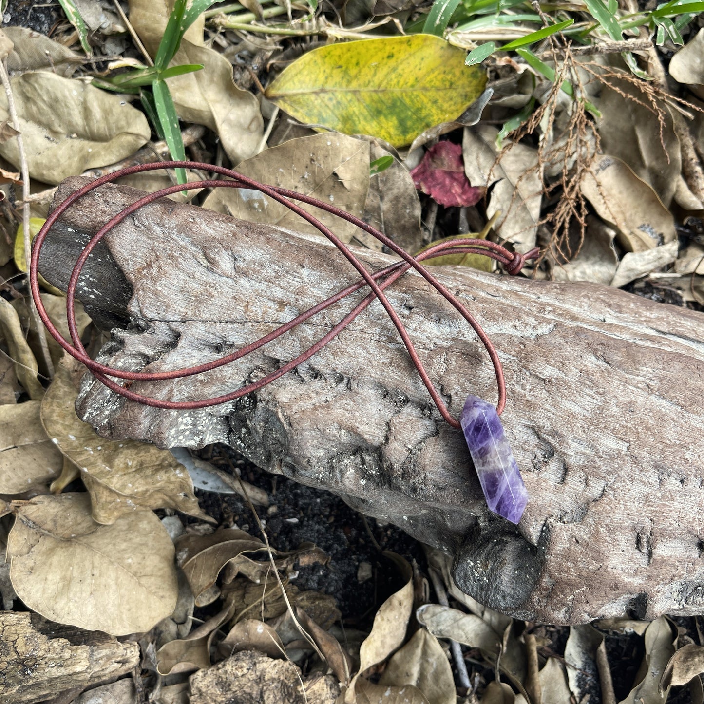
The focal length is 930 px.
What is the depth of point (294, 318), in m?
0.28
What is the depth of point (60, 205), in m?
0.28
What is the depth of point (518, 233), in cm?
36.5
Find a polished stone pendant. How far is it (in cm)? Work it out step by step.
Location: (493, 459)
Endpoints: (469, 395), (516, 522)
Apparent size = √((516 - 469)² + (522 - 395)²) = 135 px
True size ≈ 3.9 cm
Depth = focal length · true size / apparent size = 930 · 3.9 / 135 = 26.9 cm
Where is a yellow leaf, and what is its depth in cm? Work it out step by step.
Location: (380, 87)
Endpoints: (266, 91), (485, 81)
Apparent size = √((485 - 266)² + (91 - 81)²) = 219 px
True size ≈ 8.0 cm
Depth = focal length · true size / apparent size = 930 · 8.0 / 219 = 34.0 cm
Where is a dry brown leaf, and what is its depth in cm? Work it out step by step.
Location: (91, 565)
Endpoints: (9, 536), (176, 596)
Apparent size = √((176 - 9)² + (596 - 536)²) = 177 px
True size ≈ 5.9 cm
Depth = focal length · true size / apparent size = 930 · 5.9 / 177 = 31.0 cm
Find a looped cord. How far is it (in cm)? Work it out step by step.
Location: (279, 196)
Endpoints: (29, 281), (519, 270)
Apparent size = √((519 - 29)² + (281 - 270)²) = 490 px
True size ≈ 14.7 cm
Depth = focal length · true size / apparent size = 930 · 14.7 / 490 = 27.9 cm
